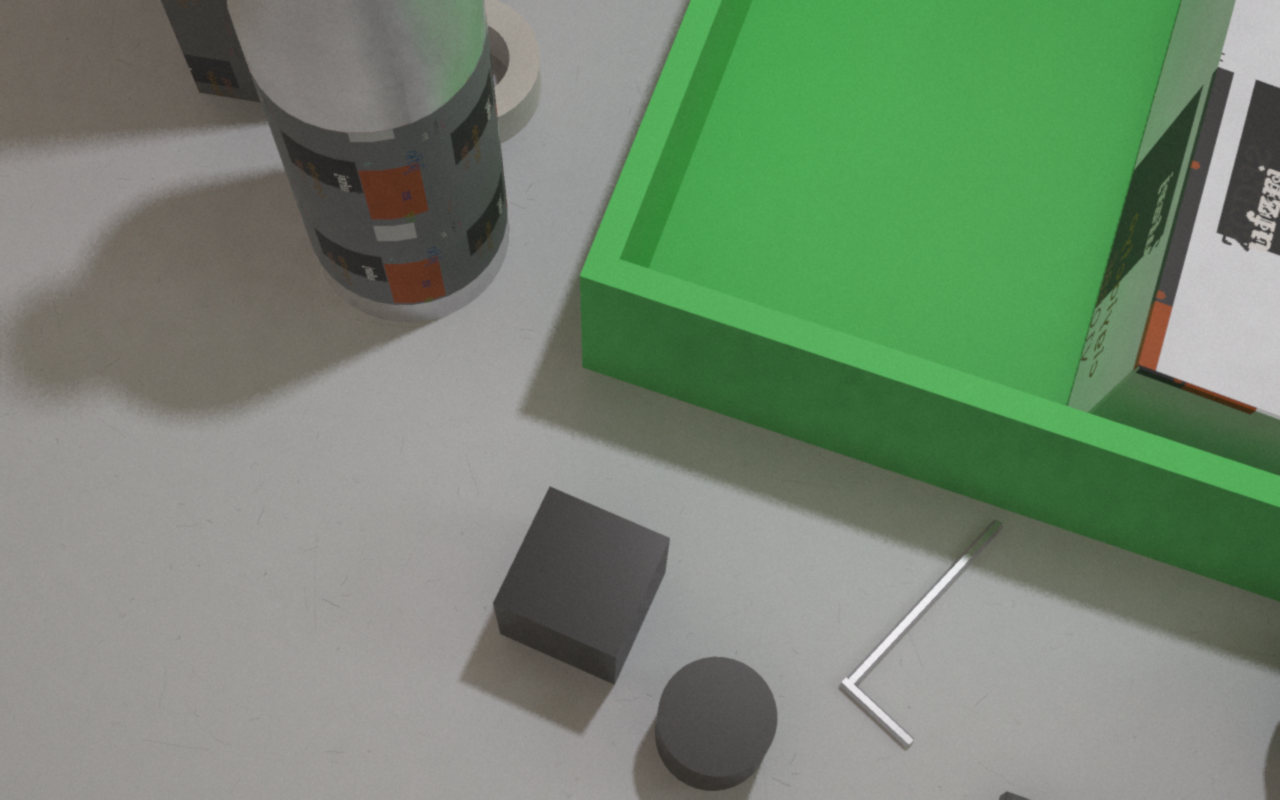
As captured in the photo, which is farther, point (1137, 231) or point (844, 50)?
point (844, 50)

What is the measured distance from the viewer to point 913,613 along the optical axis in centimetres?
56.4

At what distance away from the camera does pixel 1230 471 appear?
1.668ft

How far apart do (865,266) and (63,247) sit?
283 millimetres

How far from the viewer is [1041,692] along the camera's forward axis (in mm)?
560

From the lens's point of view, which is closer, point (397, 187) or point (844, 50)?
point (397, 187)

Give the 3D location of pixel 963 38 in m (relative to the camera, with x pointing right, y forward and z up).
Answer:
(0.121, 0.644, 0.135)

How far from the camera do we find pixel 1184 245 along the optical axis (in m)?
0.527

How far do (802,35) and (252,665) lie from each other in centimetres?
30.2

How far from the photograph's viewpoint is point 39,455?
1.907 ft

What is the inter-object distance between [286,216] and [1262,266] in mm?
329

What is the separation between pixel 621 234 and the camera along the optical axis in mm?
532

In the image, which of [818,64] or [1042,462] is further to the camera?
[818,64]

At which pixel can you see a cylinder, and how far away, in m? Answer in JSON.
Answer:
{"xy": [715, 723], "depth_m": 0.524}

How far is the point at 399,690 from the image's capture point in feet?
1.823

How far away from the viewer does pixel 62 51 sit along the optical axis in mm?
637

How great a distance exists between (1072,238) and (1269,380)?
0.118 m

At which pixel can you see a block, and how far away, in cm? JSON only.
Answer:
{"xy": [581, 584], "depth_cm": 52.7}

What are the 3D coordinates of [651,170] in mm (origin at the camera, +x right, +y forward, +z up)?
(4, 540, 72)
